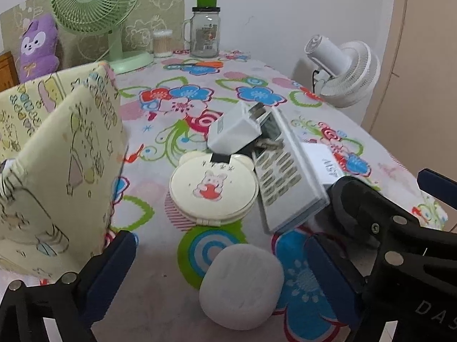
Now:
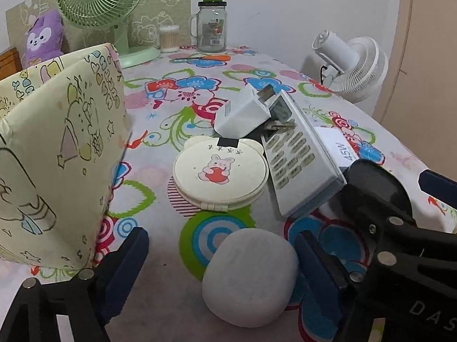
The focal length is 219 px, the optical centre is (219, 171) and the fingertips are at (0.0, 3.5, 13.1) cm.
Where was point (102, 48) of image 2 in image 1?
[100, 68]
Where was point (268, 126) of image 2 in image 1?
[259, 144]
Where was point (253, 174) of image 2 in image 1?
[244, 191]
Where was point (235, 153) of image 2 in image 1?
[227, 170]
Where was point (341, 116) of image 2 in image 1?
[330, 127]
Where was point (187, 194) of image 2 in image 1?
[183, 210]
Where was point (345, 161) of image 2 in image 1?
[330, 178]
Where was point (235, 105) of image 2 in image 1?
[228, 122]
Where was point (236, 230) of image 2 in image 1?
[229, 244]
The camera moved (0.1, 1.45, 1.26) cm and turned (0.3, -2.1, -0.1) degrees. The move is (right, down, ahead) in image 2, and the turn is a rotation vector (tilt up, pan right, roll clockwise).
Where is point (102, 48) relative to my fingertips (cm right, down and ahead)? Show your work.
Same point in image 1: (100, 68)
Lens distortion: too large to triangulate
Depth by eye ≈ 13.5 cm
Right of the camera ≈ -9.2 cm
Down from the camera ≈ -9.8 cm
Offset = (right, down, depth) - fingertips = (-9.2, -9.8, 13.5) - (0.0, 3.5, 13.1) = (-9.2, -13.3, 0.4) cm
Between the fingers? no
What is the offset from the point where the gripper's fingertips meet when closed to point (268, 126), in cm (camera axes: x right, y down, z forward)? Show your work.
Same point in image 1: (259, 144)
Lens distortion: small
Corrected for the turn = (259, 144) rotated by (-0.3, 2.1, 0.1) degrees = (267, 145)
Disparity in y = 145 - 126 = 19 px
Pixels from centre = 145 - 171 = -26 px
Depth = (focal length × move down - pixels from centre × move ahead) / disparity = (219 × 1.45 - (-26) × 1.26) / 19 = (317.55 - (-32.76)) / 19 = 350.31 / 19 = 18.4 cm
Right of the camera ≈ 4.3 cm
Down from the camera ≈ -3.9 cm
Offset = (right, down, depth) - fingertips = (4.3, -3.9, 18.4) - (0.0, 3.5, 13.1) = (4.3, -7.4, 5.3) cm
Between the fingers? no
